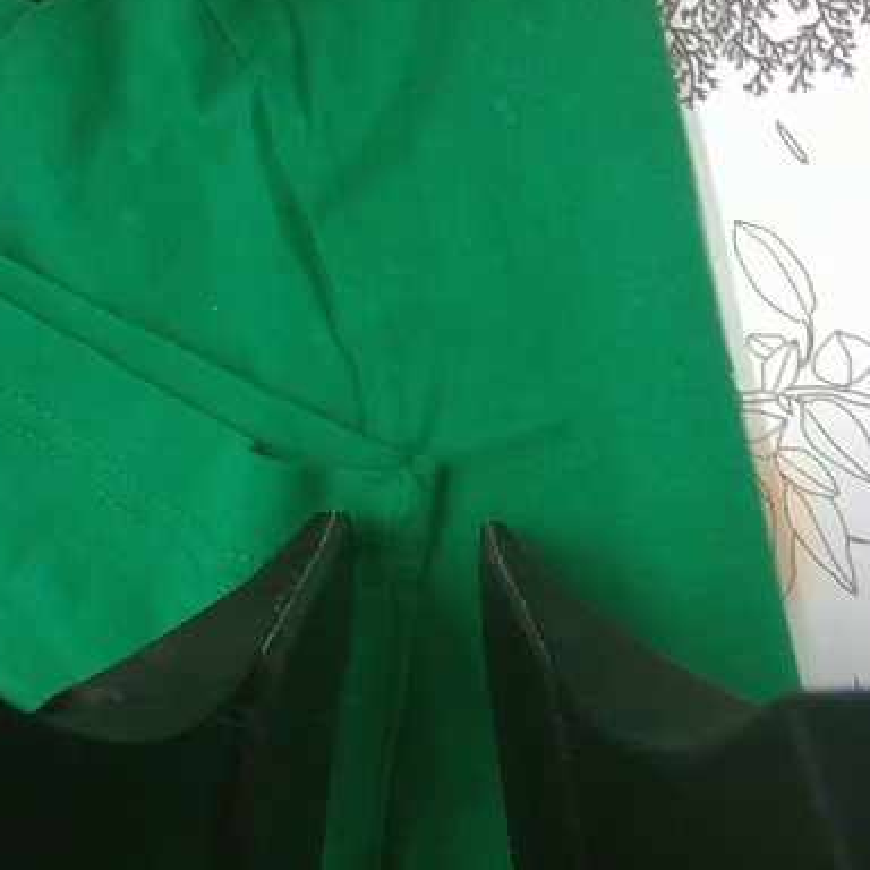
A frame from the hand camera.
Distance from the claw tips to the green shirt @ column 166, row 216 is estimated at 76 mm.
